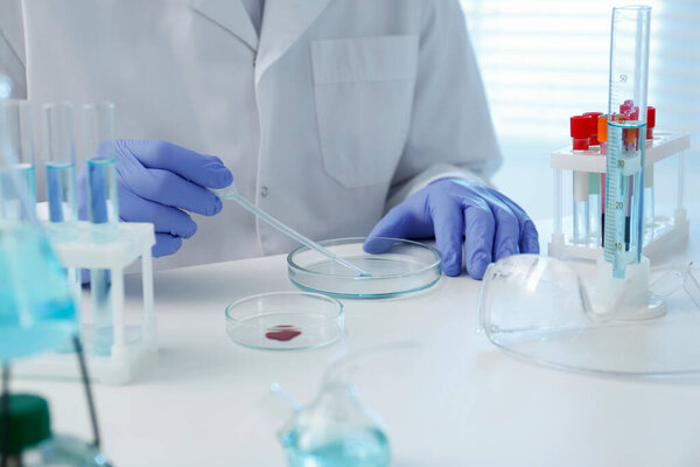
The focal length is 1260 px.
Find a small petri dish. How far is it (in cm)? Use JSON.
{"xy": [379, 266], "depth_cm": 87.5}
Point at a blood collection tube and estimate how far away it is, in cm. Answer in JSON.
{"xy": [602, 176], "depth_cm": 86.6}
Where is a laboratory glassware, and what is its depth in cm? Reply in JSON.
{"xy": [100, 211], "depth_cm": 68.5}
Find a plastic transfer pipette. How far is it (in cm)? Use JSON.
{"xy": [285, 228], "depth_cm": 84.7}
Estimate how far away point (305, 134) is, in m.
1.044
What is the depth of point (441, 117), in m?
1.137
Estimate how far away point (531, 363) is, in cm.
71.2
